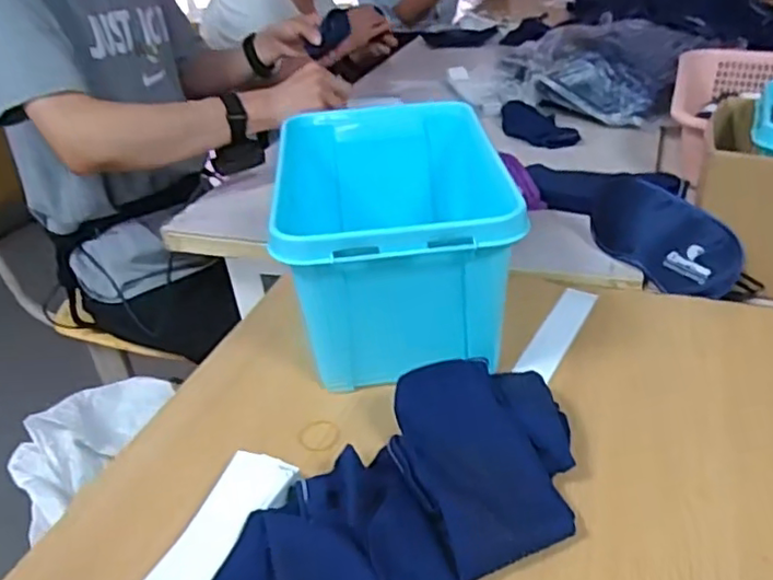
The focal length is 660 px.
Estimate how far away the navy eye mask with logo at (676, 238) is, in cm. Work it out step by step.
Opposite edges: (597, 194), (734, 286)
Actual span ≈ 17.5 cm
Span in pixels = √((734 − 597)² + (286 − 194)²) = 165 px
Distance from the camera = focal length × actual span ÷ span in pixels = 660 × 17.5 ÷ 165 = 70.0 cm
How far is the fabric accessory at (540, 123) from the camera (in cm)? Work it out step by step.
Opposite edges: (500, 110), (577, 143)
Actual span ≈ 13.7 cm
Span in pixels = √((577 − 500)² + (143 − 110)²) = 84 px
Distance from the camera = focal length × actual span ÷ span in pixels = 660 × 13.7 ÷ 84 = 107.6 cm
